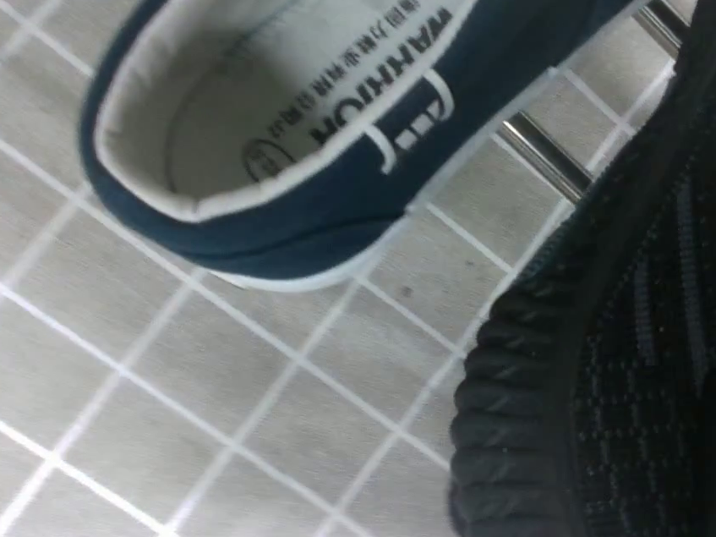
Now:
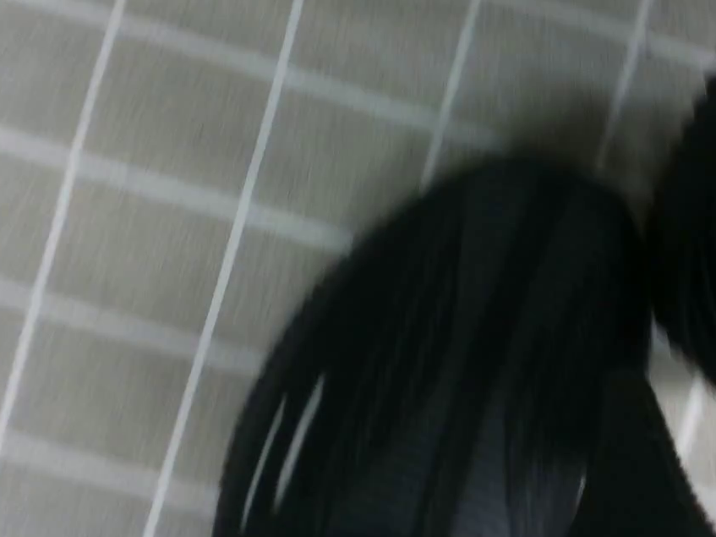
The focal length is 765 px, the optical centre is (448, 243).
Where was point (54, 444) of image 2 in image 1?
out of view
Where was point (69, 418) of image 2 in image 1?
out of view
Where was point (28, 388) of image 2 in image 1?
out of view
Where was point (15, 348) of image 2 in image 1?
out of view
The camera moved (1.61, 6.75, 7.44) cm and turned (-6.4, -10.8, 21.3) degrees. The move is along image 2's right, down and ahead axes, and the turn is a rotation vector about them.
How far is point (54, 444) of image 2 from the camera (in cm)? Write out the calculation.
Same point in image 1: out of view, so can't triangulate
Estimated depth ≈ 23.1 cm
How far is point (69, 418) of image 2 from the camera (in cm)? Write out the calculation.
Same point in image 1: out of view, so can't triangulate
Estimated depth ≈ 23.1 cm
